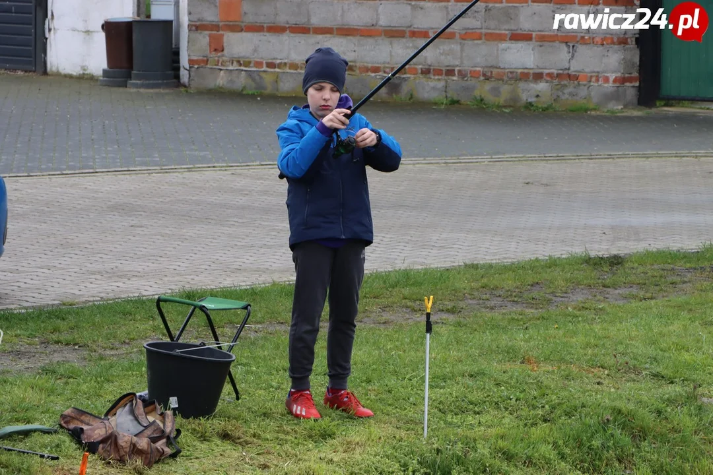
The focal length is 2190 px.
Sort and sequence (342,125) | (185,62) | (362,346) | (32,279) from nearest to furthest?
(342,125) < (362,346) < (32,279) < (185,62)

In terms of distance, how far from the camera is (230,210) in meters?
24.2

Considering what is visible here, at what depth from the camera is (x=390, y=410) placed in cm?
1118

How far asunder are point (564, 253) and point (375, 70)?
19572 mm

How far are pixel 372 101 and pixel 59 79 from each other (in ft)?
25.5

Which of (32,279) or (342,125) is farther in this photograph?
(32,279)

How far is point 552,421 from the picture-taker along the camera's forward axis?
11.0m

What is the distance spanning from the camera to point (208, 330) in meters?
15.0

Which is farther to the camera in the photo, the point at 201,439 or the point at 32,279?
the point at 32,279

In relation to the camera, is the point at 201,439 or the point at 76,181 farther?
the point at 76,181

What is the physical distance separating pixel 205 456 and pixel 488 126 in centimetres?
2712

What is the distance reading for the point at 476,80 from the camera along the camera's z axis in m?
39.4

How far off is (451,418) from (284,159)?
1.69 metres

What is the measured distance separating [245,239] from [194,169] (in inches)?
299

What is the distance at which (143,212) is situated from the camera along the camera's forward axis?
23.7 m

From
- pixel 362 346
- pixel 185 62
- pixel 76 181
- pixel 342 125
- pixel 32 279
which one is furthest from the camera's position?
pixel 185 62

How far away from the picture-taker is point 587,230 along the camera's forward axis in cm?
2258

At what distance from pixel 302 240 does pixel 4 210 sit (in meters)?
5.86

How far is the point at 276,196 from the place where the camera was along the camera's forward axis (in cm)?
2587

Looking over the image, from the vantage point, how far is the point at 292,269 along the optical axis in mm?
18953

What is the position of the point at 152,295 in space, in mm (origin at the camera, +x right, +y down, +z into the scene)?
(-1563, 443, 16812)

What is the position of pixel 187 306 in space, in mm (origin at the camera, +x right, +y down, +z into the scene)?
(-1244, 507, 16094)

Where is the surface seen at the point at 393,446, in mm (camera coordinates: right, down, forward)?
(169, 949, 9922)
